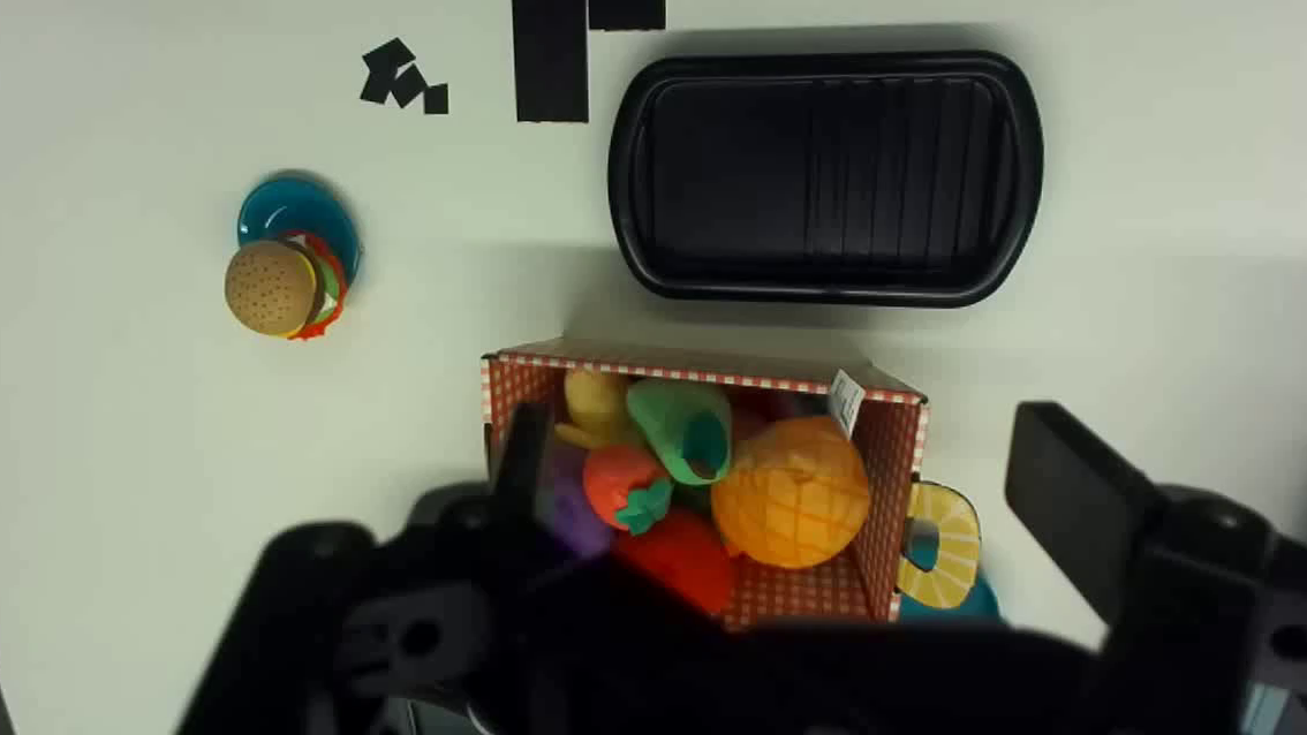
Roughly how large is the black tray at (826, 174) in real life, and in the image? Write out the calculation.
Physical size ≈ 25.9 cm
Opposite edges: (609, 179), (1039, 179)
Size in pixels = 1039 − 609 = 430 px
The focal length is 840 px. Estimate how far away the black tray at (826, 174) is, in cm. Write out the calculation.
Distance from the camera = focal length × physical size / size in pixels = 840 × 25.9 / 430 = 50.6 cm
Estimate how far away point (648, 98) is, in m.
0.53
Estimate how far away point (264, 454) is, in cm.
71.7
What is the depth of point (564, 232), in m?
0.60
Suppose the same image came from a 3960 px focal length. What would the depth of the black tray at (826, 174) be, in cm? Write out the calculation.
Distance from the camera = focal length × physical size / size in pixels = 3960 × 25.9 / 430 = 238.5 cm
